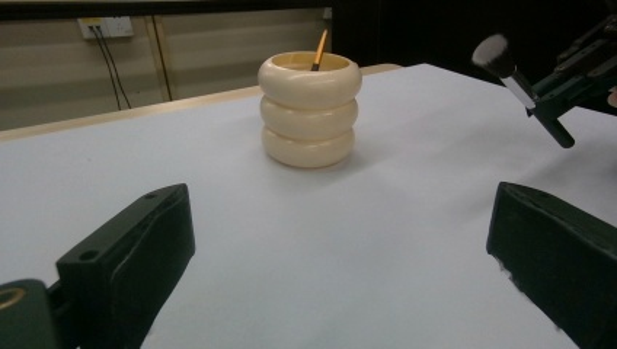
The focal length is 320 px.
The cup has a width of 9.6 centimeters.
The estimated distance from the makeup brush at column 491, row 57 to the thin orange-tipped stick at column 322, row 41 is 16.4 centimeters.
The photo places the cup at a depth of 28.6 centimeters.
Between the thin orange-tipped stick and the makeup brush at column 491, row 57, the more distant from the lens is the thin orange-tipped stick.
